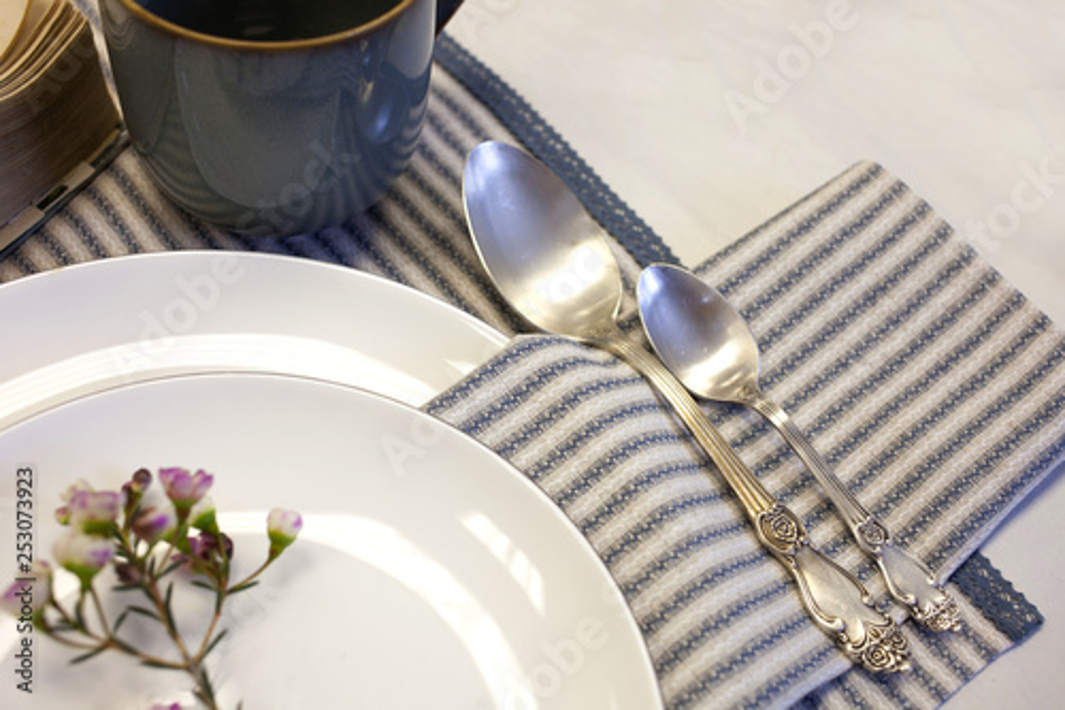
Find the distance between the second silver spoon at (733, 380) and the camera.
44.4 centimeters
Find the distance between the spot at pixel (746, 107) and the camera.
53.0 centimeters
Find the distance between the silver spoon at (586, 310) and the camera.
45.1 centimeters
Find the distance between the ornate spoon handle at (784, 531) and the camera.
41.6 centimeters
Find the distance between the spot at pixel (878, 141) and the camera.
52.8 centimeters
